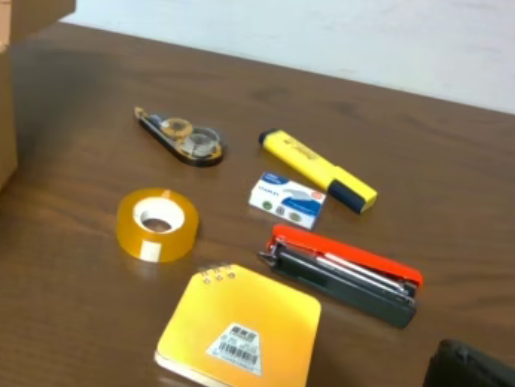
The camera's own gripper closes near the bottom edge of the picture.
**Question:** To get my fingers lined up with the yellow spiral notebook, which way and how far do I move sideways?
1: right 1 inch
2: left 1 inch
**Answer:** 1: right 1 inch

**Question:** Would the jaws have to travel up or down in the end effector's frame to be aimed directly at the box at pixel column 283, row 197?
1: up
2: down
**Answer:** 2: down

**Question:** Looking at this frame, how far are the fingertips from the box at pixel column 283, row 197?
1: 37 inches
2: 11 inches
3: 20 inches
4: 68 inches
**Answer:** 2: 11 inches

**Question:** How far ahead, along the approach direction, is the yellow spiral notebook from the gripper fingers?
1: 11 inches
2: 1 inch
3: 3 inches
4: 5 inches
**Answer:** 4: 5 inches

